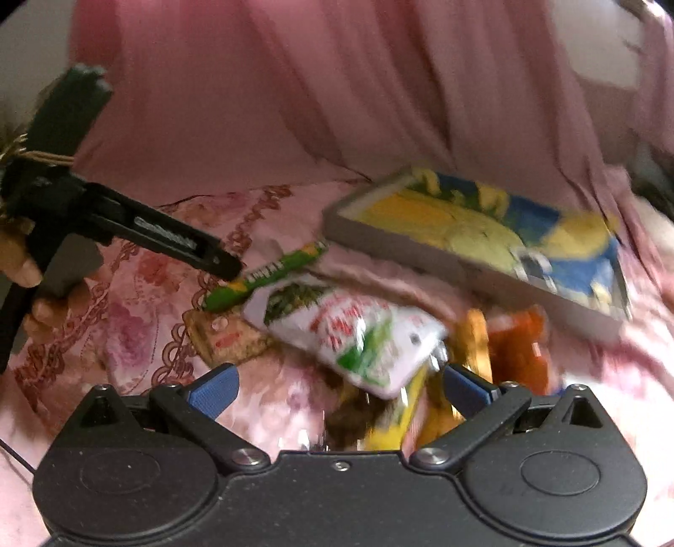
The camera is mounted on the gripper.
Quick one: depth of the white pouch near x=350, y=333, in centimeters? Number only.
22.6
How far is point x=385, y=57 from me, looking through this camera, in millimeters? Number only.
432
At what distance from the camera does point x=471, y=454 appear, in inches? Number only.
2.3
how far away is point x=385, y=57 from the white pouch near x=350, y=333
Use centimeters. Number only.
48.8
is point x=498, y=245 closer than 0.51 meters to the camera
yes
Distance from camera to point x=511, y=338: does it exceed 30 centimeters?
no
